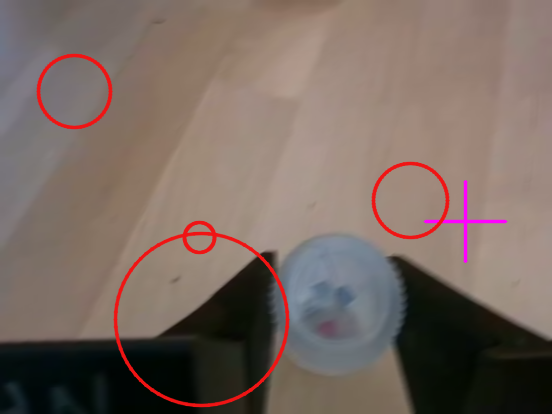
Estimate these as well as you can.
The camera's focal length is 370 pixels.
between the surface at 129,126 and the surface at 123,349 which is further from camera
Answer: The surface at 129,126.
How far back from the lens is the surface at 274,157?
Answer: 17.7 cm.
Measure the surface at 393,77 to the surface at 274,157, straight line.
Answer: 7.8 cm.
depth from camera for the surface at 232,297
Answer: 7.8 cm.
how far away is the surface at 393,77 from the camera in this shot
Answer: 19.2 cm.
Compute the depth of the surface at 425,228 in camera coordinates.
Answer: 15.7 cm.
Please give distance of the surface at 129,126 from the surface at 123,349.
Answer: 17.0 cm.
